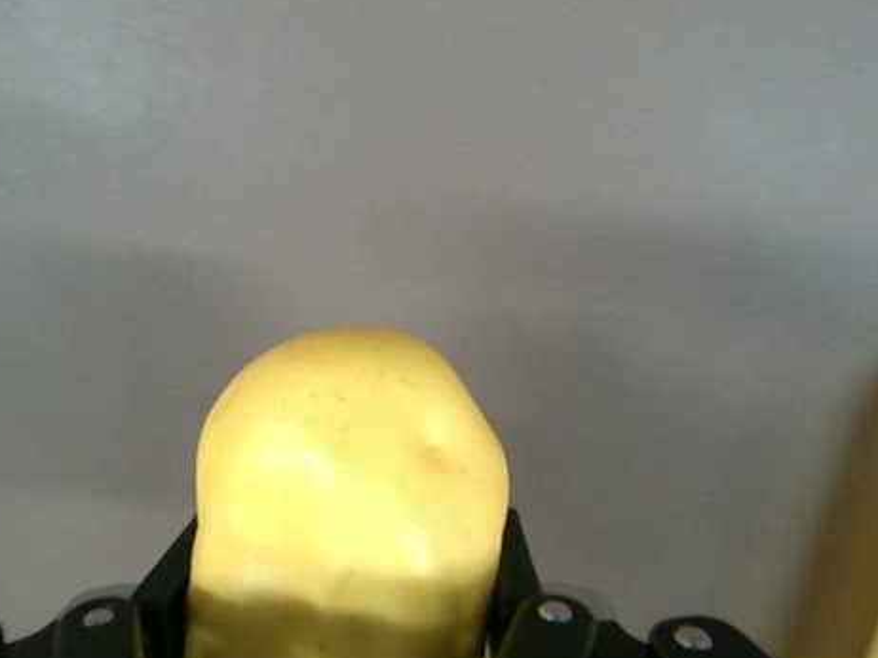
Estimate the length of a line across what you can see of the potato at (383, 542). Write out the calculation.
Physical span ≈ 5.2 cm
Endpoints: (198, 532), (498, 549)
Apparent span = sqrt((498 - 198)^2 + (549 - 532)^2) = 300 px
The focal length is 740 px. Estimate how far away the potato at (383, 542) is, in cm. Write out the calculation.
Depth = focal length * physical span / apparent span = 740 * 5.2 / 300 = 12.8 cm
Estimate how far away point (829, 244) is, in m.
0.247
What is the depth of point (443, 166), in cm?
25.5
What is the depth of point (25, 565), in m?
0.290
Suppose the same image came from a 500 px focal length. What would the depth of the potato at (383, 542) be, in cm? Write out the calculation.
Depth = focal length * physical span / apparent span = 500 * 5.2 / 300 = 8.7 cm
